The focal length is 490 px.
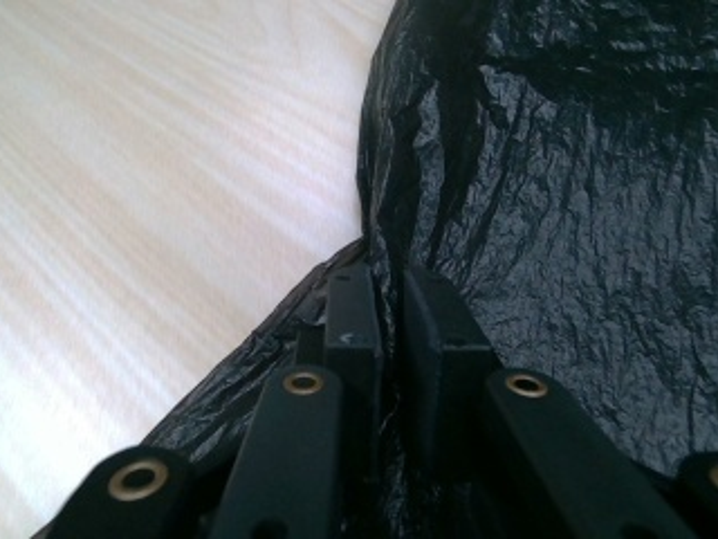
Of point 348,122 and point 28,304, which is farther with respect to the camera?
point 348,122

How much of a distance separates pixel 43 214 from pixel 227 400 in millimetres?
85

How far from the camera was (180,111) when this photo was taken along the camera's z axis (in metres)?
0.15

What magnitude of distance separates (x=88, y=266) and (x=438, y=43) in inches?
5.03

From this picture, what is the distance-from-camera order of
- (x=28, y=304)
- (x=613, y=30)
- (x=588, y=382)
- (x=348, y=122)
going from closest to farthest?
(x=588, y=382)
(x=28, y=304)
(x=348, y=122)
(x=613, y=30)

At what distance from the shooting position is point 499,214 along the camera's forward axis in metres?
0.12

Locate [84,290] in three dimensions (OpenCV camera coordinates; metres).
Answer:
(-0.071, 0.005, 0.121)

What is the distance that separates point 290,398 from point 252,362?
0.101ft

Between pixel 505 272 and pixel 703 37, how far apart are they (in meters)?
0.13

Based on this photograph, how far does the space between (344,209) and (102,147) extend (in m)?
0.08

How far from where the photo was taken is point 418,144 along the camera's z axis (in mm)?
131

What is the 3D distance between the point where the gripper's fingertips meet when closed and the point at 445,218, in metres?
0.03

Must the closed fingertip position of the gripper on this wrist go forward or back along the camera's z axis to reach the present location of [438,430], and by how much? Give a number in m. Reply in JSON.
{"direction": "back", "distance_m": 0.035}

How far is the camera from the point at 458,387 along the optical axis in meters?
0.08

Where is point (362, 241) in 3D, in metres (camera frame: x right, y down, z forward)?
(0.001, -0.007, 0.117)

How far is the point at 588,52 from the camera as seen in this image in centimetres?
17.1

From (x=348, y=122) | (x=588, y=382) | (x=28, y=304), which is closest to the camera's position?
(x=588, y=382)

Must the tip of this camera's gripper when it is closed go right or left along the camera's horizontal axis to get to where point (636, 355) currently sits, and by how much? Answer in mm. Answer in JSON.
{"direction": "right", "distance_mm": 53}

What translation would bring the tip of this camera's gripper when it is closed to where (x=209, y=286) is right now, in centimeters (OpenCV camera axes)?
(-4.2, -0.4, 1.1)

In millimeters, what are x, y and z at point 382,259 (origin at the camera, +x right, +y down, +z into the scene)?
(5, -2, 108)

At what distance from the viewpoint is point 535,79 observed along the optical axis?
0.524ft

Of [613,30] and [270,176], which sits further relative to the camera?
[613,30]

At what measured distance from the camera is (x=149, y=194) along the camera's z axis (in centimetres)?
13.5

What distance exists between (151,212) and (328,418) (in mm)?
95

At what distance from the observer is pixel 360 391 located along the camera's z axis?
0.08 meters

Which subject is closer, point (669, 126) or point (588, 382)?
point (588, 382)

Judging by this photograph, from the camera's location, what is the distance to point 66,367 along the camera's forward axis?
0.11m
